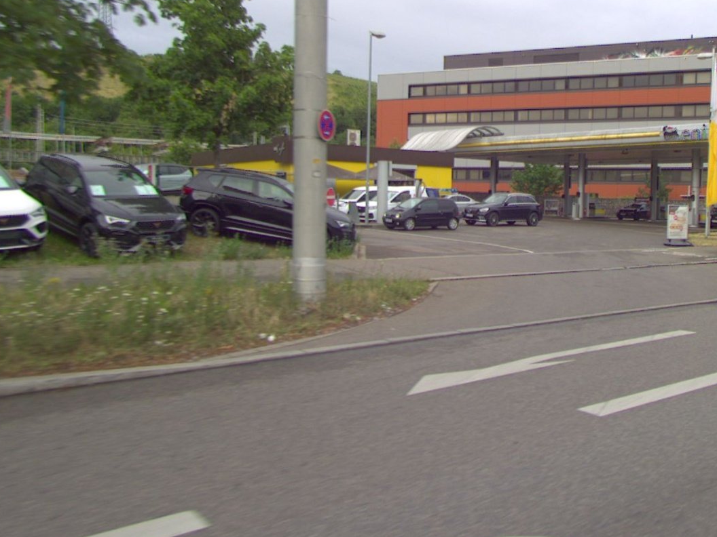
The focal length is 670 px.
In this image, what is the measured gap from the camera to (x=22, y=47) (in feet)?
24.5

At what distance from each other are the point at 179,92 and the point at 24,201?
4.82 metres

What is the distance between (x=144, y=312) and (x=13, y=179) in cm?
765

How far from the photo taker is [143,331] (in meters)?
7.36

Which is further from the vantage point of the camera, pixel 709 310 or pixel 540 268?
pixel 540 268

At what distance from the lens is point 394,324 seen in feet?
28.9

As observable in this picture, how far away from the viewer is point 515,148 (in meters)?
48.9

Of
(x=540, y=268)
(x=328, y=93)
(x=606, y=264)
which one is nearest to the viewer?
(x=328, y=93)

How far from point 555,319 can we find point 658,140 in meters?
32.0

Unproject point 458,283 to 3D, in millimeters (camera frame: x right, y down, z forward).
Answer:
(1850, 271, 12292)

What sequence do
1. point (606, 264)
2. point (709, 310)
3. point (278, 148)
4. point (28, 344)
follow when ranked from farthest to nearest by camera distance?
1. point (278, 148)
2. point (606, 264)
3. point (709, 310)
4. point (28, 344)

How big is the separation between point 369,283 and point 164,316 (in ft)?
13.0

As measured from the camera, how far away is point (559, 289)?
12059 mm

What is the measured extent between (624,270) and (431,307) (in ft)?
23.0

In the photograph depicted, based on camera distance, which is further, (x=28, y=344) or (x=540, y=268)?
(x=540, y=268)

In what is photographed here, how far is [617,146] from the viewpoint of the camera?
143ft

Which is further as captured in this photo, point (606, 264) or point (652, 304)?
point (606, 264)

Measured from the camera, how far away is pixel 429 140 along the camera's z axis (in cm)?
4927

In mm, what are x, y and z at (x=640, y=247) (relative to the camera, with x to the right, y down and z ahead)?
(9141, -619, 20900)

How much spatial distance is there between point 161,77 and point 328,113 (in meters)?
9.53

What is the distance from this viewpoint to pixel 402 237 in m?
23.2

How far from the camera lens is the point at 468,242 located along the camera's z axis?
2189 cm

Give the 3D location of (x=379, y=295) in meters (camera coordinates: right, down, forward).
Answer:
(0.34, 0.39, 10.13)
